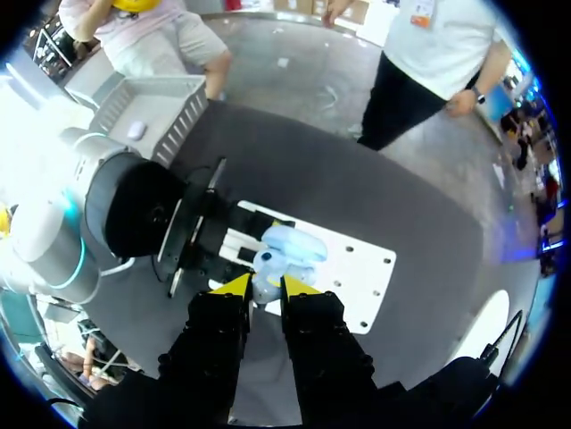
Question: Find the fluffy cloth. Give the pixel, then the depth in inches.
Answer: I can't tell, because I don't see any fluffy cloth.

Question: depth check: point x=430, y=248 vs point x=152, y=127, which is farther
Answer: Point x=152, y=127 is the more distant one.

